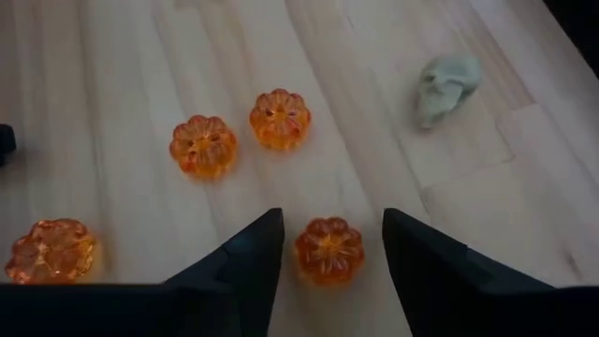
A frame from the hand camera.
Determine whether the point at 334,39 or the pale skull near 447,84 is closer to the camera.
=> the pale skull near 447,84
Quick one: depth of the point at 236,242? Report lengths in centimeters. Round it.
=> 8 cm
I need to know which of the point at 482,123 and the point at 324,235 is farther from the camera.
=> the point at 482,123
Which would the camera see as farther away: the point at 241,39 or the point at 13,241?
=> the point at 241,39
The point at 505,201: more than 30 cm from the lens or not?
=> no
